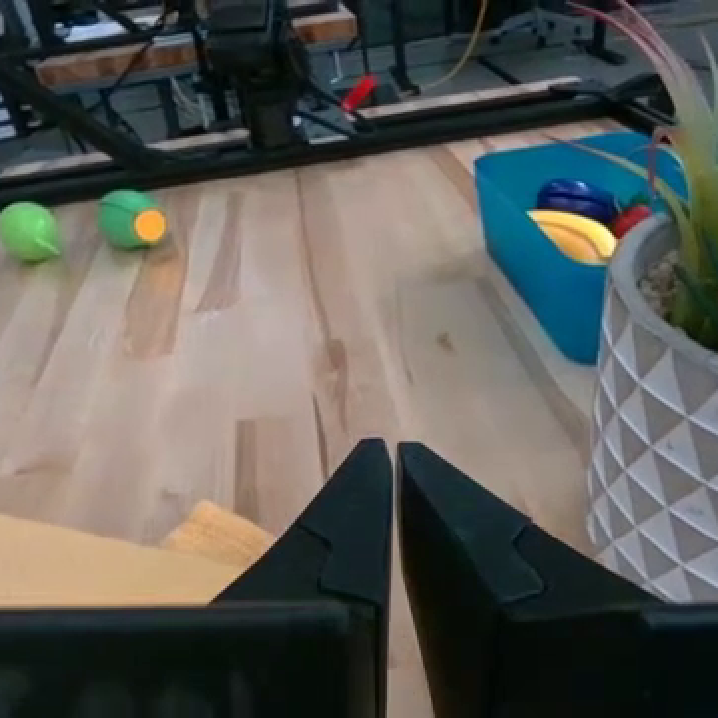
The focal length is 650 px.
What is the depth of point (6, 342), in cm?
46.6
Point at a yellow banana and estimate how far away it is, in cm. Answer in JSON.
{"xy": [581, 236], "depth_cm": 43.1}
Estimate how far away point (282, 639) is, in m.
0.035
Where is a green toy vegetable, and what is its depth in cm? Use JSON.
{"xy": [26, 232], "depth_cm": 56.6}
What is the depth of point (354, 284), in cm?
47.6
